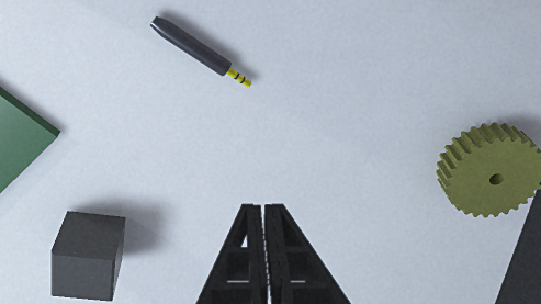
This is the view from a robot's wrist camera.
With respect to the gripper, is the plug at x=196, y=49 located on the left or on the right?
left
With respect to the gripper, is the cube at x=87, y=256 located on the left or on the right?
left
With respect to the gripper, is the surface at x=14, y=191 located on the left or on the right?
left
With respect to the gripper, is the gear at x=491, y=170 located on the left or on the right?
right
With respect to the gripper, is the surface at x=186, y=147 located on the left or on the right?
left
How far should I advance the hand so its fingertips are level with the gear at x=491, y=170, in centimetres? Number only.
9.4
